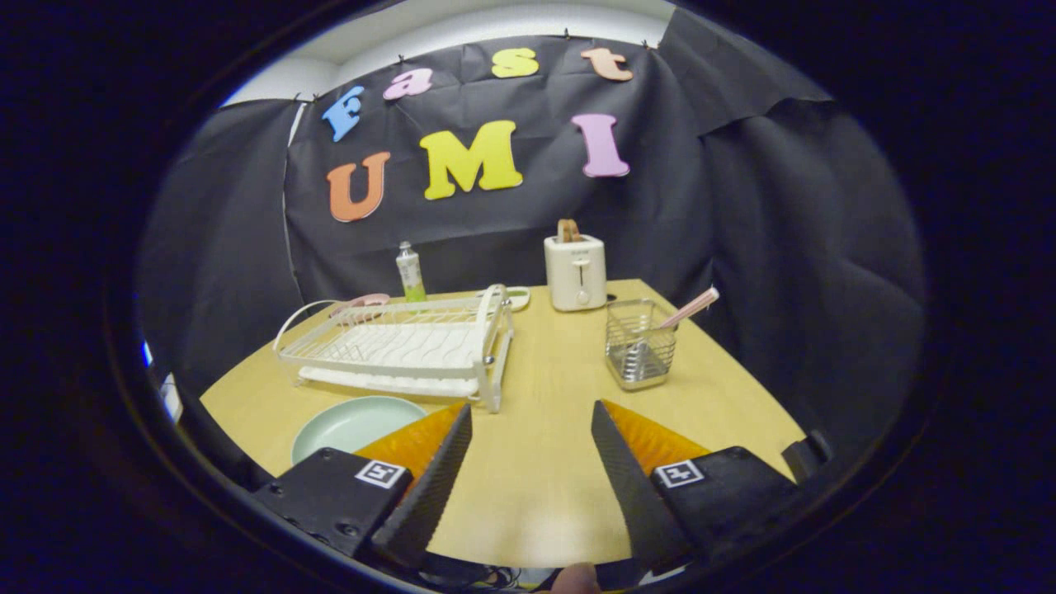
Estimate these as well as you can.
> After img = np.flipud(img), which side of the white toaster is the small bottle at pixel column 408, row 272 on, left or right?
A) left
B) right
A) left
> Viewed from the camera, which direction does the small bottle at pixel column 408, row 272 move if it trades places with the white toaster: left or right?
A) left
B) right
B) right
